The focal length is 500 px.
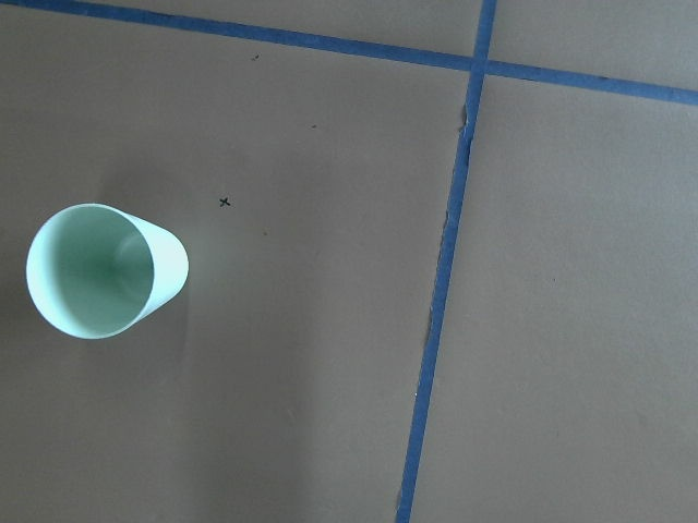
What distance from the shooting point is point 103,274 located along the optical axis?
13.93 inches

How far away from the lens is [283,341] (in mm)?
368

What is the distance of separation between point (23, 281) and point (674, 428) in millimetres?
487

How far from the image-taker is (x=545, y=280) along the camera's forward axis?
0.361 metres

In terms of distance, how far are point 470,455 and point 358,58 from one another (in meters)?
0.298

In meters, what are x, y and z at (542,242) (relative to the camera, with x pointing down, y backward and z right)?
(-0.012, -0.361, 0.137)

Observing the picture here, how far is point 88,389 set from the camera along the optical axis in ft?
1.221

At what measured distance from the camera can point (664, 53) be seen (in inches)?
13.95

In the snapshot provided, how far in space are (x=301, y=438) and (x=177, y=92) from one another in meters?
0.268

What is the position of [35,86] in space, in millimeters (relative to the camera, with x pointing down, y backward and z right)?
(-127, -367, -230)

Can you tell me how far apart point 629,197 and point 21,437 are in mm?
478

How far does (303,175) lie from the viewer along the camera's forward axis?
14.31 inches

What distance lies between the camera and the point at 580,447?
364 millimetres

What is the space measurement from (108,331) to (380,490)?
220mm

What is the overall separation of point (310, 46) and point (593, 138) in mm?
212

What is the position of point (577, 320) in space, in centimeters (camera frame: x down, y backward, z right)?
(4.4, -36.2, 16.3)

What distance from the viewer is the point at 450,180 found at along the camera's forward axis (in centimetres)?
36.1

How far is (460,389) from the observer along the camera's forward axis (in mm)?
365
